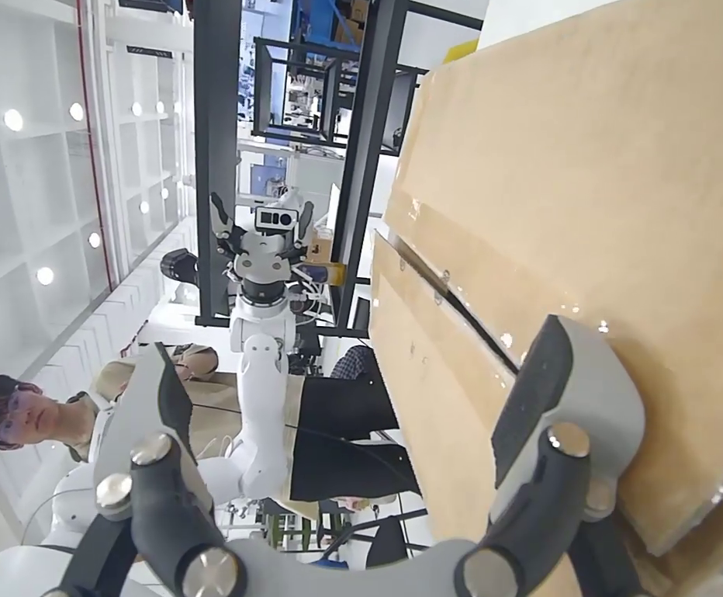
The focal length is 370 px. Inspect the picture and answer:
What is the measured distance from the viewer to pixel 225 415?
98.1cm

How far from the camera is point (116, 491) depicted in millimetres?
73

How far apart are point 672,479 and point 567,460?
0.100 feet

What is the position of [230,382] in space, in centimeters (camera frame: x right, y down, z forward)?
(-36.6, 24.1, 106.0)

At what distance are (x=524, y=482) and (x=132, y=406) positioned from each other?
89mm

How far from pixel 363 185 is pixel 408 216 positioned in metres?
0.53

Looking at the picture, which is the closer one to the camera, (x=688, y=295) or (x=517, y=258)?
(x=688, y=295)

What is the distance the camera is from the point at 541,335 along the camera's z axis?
0.09m

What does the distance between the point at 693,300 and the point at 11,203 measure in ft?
18.23

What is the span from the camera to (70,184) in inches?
185.05

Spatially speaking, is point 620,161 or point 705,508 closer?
point 705,508

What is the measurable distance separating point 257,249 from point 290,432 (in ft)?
2.05

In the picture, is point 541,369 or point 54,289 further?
point 54,289

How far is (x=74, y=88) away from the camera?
4515 mm

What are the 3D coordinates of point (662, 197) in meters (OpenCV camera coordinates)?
(0.074, -0.024, 0.087)

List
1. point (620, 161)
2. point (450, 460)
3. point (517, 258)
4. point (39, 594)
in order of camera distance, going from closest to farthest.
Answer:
point (620, 161)
point (517, 258)
point (450, 460)
point (39, 594)

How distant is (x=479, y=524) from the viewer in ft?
0.50

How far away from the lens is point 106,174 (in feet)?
16.16

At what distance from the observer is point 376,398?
1046 millimetres

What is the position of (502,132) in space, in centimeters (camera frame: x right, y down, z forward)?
(6.1, -7.1, 15.9)

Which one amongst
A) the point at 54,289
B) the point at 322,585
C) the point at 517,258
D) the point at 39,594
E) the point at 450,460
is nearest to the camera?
the point at 322,585

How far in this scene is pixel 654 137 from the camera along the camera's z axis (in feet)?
0.29

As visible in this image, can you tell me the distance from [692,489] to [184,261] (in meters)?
1.87
